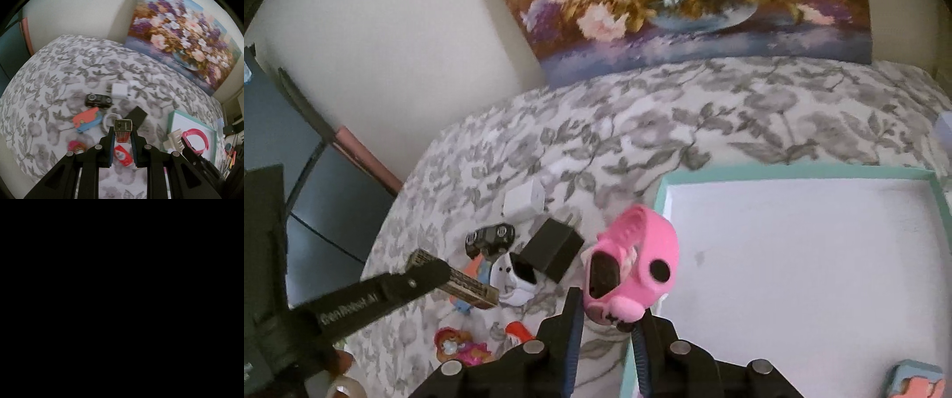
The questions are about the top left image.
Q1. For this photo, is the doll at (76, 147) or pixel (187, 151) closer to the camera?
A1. Pixel (187, 151).

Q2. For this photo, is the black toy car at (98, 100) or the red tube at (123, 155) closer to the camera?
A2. The red tube.

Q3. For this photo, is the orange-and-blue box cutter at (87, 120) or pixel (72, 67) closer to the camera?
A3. The orange-and-blue box cutter at (87, 120).

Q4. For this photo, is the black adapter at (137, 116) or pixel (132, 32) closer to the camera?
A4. The black adapter at (137, 116).

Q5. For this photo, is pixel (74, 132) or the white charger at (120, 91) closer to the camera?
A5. Pixel (74, 132).

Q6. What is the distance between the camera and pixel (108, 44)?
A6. 40.2 cm.

